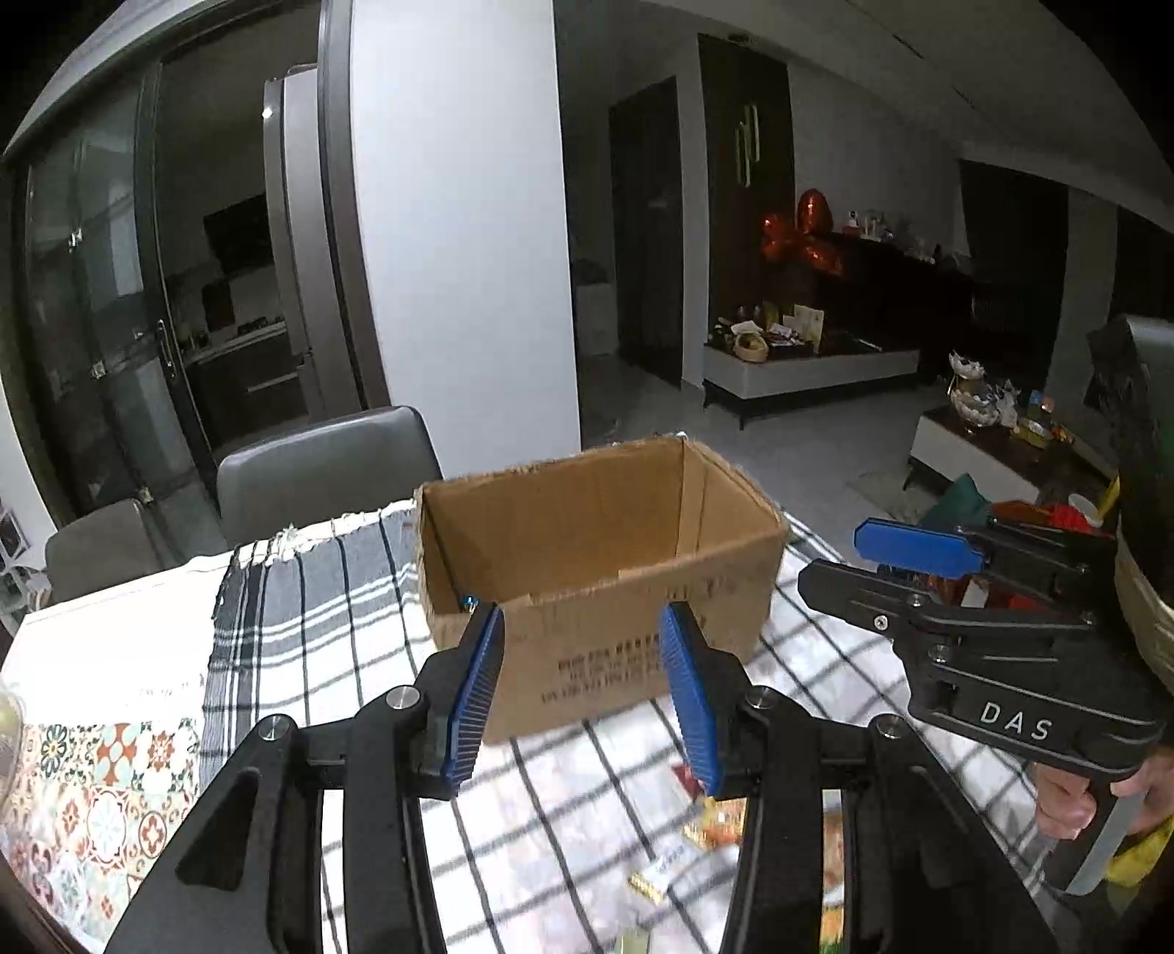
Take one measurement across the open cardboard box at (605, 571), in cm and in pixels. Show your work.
Physical size ≈ 20.5 cm
Endpoints: (581, 453), (633, 705)
Size in the image = sqrt((633 - 581)^2 + (705 - 453)^2) = 257 px
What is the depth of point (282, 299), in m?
1.15
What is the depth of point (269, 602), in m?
0.44
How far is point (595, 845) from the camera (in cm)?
23.9
